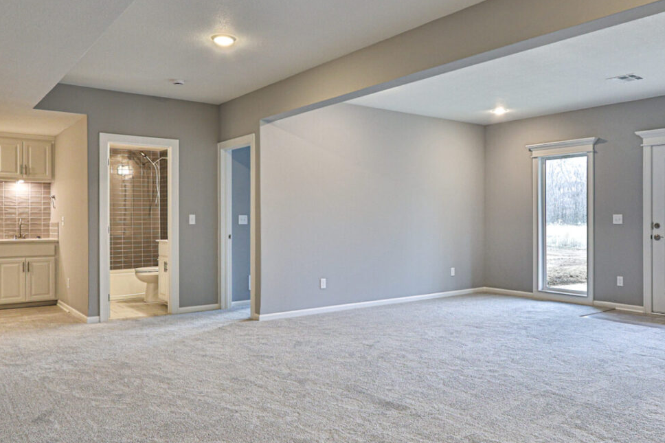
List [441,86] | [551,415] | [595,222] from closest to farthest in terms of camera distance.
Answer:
[551,415] < [441,86] < [595,222]

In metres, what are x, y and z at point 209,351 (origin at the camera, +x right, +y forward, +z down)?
(-1.00, 4.83, 1.07)

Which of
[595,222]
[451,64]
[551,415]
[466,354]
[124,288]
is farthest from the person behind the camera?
[124,288]

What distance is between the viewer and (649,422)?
3009 mm

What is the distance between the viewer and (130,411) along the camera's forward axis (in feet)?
11.0

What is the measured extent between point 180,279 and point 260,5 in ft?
13.0

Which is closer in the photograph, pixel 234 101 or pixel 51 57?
pixel 51 57

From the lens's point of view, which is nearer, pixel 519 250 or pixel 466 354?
pixel 466 354

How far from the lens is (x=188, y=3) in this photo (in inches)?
146

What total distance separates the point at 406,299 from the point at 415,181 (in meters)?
1.58

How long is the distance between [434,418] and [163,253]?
5.25m

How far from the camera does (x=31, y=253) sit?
7.48 m

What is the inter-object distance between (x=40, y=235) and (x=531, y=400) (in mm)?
6972

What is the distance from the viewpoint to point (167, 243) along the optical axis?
7085 mm

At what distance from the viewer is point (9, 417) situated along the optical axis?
10.9 ft

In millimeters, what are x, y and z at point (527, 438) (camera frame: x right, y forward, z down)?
(976, 2824, 1080)

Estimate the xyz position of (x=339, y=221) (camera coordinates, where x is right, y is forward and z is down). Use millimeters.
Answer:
(91, 6969, -1)

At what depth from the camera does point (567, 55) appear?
4.83 metres

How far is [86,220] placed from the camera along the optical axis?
637cm

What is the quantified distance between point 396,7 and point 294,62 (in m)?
1.59

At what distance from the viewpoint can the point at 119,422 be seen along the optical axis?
318 centimetres

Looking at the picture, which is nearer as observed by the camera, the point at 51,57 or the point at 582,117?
the point at 51,57

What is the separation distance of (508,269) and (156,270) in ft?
16.7
